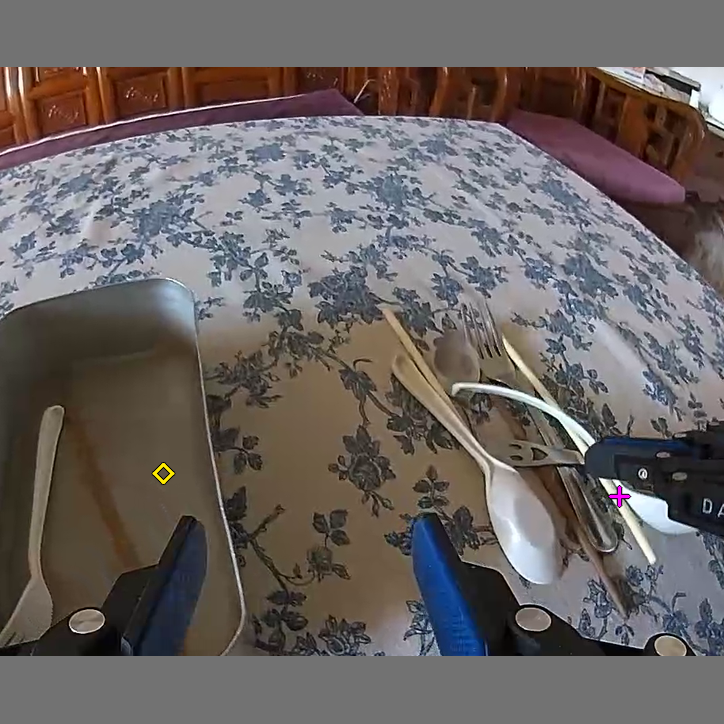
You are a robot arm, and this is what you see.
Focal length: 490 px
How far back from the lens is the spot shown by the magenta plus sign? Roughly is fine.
234 millimetres.
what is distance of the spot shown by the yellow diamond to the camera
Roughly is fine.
224 millimetres.
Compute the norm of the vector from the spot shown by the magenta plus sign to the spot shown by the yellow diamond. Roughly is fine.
243 millimetres.
